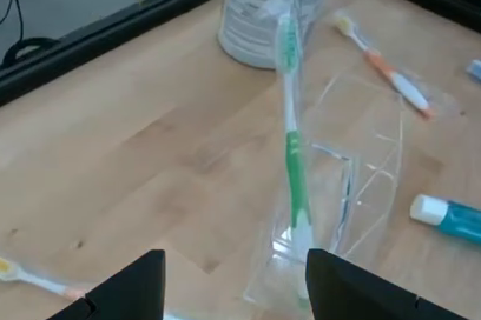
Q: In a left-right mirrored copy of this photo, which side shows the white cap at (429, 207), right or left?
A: Left.
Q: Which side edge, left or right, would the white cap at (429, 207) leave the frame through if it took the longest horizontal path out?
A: Left.
